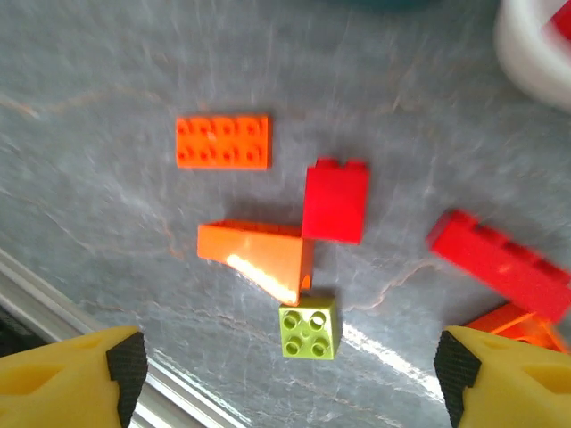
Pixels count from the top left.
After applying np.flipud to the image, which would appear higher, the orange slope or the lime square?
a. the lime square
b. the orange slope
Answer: a. the lime square
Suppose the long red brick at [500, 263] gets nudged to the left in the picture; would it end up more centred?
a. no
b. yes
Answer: b. yes
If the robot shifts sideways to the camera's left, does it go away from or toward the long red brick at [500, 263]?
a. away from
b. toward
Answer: a. away from
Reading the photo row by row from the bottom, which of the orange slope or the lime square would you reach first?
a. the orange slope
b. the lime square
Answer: b. the lime square
